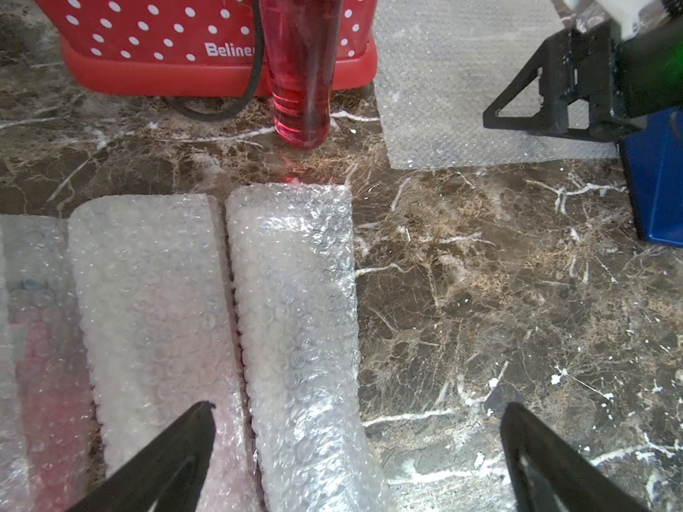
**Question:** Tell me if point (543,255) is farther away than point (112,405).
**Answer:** Yes.

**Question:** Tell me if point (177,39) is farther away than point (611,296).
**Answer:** No.

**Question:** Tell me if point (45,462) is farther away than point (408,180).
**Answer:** No.

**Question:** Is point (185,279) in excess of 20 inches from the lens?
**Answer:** No.

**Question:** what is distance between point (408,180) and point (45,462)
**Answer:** 12.6 inches.

